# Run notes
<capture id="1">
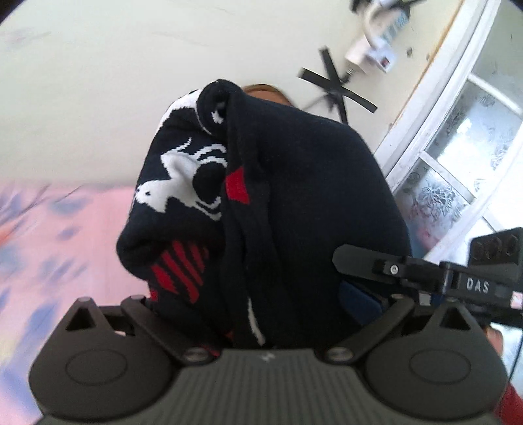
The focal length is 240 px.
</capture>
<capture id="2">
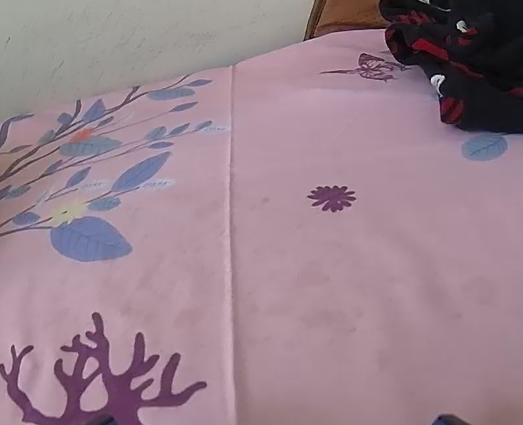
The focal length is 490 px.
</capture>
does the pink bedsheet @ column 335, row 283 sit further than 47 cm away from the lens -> nope
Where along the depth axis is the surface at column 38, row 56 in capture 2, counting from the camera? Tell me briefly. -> I'd estimate 48.7 cm.
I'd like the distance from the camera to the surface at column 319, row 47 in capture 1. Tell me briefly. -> Its depth is about 32.3 cm.
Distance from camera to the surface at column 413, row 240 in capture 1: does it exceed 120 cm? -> nope
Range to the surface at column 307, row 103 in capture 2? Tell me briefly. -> Around 38.0 cm.
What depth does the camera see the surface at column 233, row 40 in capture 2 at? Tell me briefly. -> Roughly 51.2 cm.
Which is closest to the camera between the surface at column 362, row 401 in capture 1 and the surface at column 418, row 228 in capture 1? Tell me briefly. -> The surface at column 362, row 401 in capture 1 is closer to the camera.
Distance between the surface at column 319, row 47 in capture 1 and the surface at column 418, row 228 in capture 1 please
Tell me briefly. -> 50.0 cm
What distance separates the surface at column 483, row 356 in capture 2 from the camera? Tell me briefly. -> Approximately 17.4 cm.
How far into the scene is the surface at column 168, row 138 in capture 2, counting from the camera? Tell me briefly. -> 38.2 cm.
